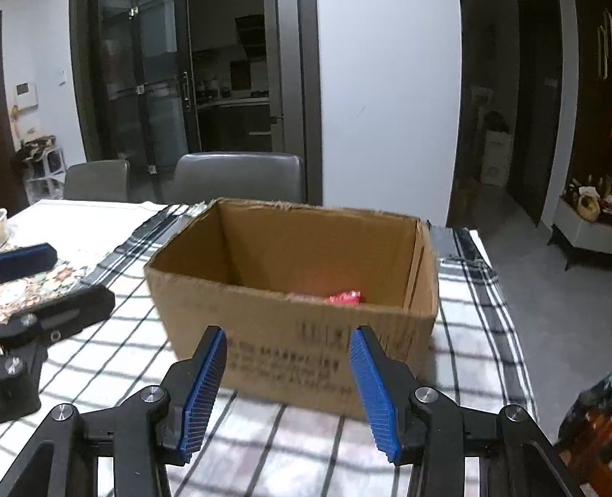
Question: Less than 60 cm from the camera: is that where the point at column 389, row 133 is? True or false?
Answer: False.

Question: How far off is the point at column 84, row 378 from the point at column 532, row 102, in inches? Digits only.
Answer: 135.1

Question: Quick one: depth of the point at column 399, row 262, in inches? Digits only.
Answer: 13.3

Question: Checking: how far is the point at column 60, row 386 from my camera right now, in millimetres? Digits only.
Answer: 282

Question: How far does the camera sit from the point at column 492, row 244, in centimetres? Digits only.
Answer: 195.9

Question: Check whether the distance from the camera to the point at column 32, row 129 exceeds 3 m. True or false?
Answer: False.

